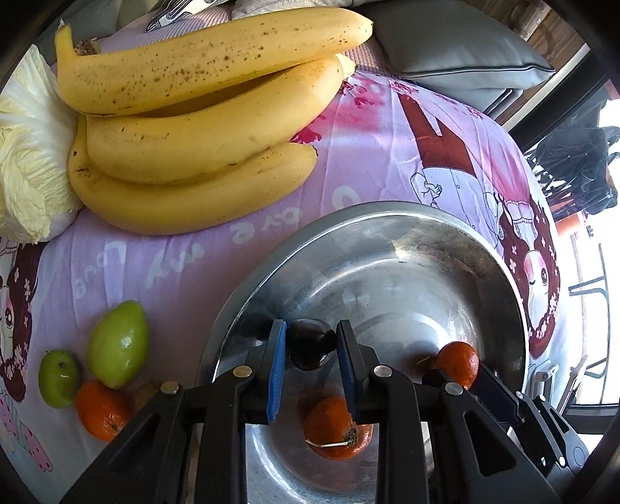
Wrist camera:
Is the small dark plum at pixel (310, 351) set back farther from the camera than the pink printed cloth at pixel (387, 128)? no
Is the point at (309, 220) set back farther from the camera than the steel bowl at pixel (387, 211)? yes
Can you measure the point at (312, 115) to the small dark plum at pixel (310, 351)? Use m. 0.125
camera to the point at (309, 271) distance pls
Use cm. 11.9
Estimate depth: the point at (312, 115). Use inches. 4.4
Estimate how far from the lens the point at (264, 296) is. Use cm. 10.6
